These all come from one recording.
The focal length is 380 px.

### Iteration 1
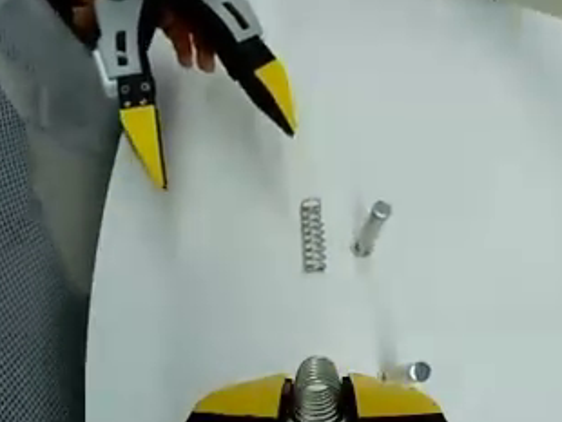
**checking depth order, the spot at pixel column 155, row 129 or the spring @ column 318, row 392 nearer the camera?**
the spring @ column 318, row 392

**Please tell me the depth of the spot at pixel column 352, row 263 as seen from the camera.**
26 centimeters

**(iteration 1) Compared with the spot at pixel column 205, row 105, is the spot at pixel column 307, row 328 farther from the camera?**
no


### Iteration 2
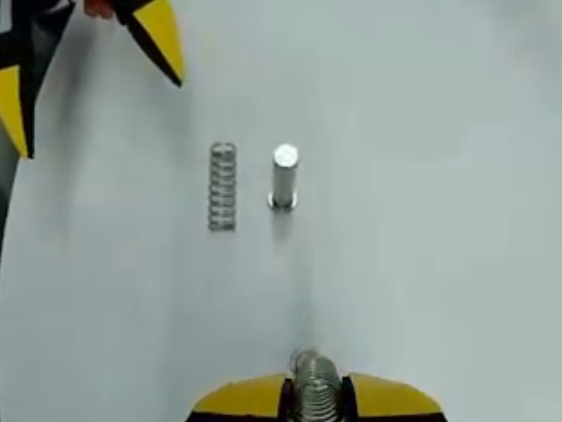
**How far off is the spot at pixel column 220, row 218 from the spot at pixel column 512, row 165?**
21 centimeters


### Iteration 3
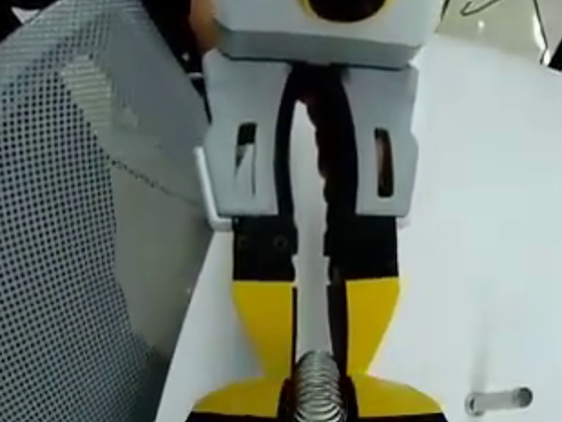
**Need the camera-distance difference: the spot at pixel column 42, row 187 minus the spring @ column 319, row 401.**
8 centimeters

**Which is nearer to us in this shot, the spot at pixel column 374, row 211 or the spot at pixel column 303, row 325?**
the spot at pixel column 374, row 211

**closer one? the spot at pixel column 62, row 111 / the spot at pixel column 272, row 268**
the spot at pixel column 272, row 268

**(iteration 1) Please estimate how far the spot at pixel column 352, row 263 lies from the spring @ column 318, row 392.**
16 centimeters


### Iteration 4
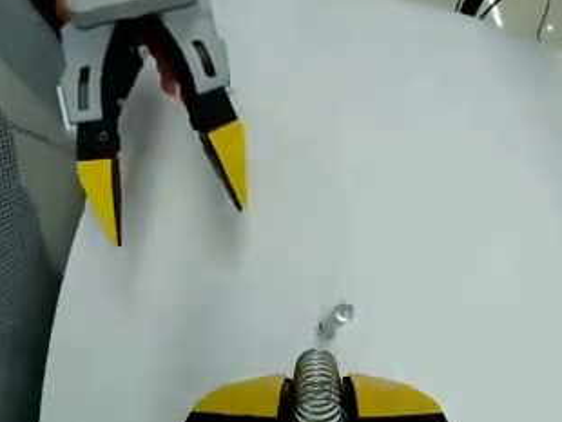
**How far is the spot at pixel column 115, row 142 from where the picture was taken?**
20 centimeters

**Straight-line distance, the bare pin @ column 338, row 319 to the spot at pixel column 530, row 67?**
42 centimeters


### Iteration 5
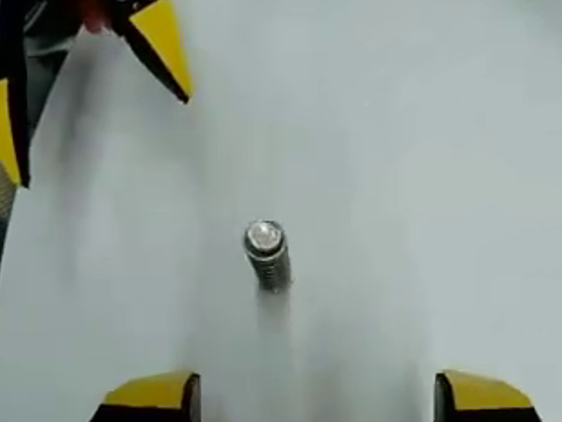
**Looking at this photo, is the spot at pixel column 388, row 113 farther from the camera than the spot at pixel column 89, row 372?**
yes

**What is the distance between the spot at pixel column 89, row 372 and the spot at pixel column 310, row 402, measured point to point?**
11 centimeters

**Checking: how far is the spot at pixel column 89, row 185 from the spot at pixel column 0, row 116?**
9 centimeters

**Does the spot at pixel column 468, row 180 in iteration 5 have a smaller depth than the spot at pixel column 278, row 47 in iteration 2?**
yes

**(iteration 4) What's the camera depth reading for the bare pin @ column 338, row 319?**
20 centimeters

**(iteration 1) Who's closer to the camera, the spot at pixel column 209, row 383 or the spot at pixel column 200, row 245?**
the spot at pixel column 209, row 383

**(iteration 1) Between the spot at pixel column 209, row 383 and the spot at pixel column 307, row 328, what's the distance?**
7 centimeters

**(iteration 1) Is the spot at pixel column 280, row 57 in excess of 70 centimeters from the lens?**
no

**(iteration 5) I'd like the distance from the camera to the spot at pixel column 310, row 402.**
16 centimeters

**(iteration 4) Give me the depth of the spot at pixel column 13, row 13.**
20 centimeters

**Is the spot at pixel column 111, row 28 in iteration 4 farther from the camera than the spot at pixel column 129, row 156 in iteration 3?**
no

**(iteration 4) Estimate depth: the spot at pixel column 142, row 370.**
23 centimeters

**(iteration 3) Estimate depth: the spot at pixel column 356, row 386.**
10 centimeters

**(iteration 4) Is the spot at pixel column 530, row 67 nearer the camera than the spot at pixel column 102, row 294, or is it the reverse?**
the spot at pixel column 102, row 294

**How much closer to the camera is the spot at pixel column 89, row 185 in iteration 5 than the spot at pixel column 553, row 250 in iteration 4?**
7 centimeters

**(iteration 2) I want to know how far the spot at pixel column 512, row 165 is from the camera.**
24 centimeters

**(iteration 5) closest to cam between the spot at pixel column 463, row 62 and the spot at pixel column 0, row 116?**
the spot at pixel column 0, row 116

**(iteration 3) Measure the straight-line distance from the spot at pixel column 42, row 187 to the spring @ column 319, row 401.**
17 centimeters

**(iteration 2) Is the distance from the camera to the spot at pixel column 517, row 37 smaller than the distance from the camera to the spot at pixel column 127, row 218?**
no

